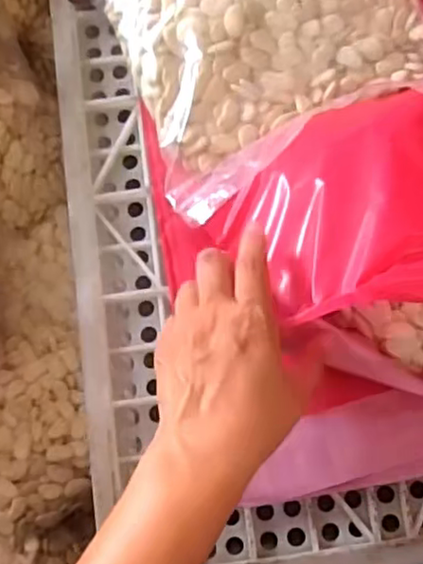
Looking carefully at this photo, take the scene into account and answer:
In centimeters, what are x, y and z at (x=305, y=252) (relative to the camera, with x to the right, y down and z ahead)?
(5.9, -1.7, 41.2)

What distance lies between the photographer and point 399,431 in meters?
0.446

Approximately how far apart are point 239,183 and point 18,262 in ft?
0.837

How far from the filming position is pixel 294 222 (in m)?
0.429

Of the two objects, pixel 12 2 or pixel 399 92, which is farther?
pixel 12 2

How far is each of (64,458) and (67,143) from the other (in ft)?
0.873

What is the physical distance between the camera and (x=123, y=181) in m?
0.532

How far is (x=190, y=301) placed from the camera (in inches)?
15.43

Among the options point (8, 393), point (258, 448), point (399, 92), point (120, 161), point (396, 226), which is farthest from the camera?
point (8, 393)

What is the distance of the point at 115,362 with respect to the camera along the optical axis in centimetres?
48.3

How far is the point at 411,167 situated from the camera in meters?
0.436

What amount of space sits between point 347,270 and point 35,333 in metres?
0.345

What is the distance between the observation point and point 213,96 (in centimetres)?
50.3

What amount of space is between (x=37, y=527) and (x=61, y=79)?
0.376 metres

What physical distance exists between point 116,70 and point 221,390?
1.059 ft

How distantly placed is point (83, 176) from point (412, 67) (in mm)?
263

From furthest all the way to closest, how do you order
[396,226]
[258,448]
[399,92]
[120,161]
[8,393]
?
1. [8,393]
2. [120,161]
3. [399,92]
4. [396,226]
5. [258,448]

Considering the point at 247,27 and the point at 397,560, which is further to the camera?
the point at 247,27

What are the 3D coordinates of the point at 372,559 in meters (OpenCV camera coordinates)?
(0.111, 0.191, 0.422)

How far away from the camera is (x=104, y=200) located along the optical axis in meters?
0.523

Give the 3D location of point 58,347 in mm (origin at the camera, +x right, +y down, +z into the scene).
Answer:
(-140, 62, 608)

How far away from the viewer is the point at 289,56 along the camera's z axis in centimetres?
50.9

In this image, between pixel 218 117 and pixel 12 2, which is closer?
pixel 218 117
